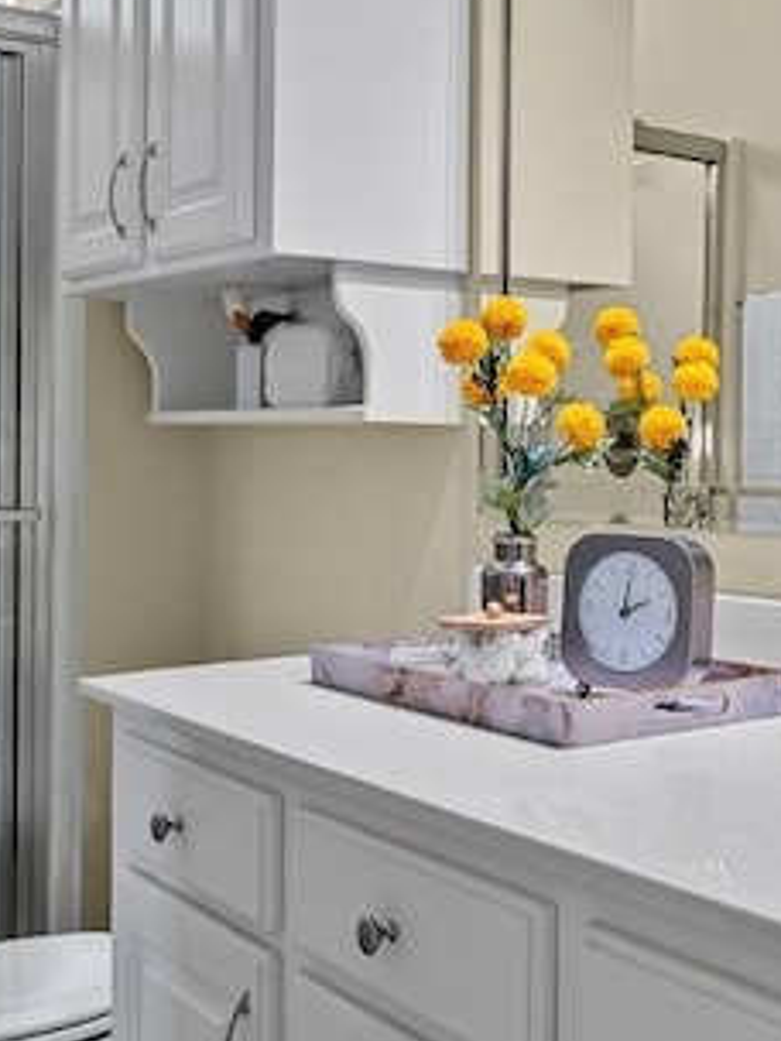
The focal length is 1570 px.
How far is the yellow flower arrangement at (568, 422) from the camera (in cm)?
167.9
